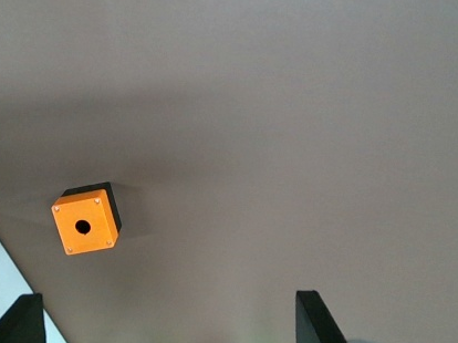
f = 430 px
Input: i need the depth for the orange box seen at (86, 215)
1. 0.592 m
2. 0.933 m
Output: 1. 0.592 m
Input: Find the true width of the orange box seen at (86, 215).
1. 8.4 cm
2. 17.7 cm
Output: 1. 8.4 cm
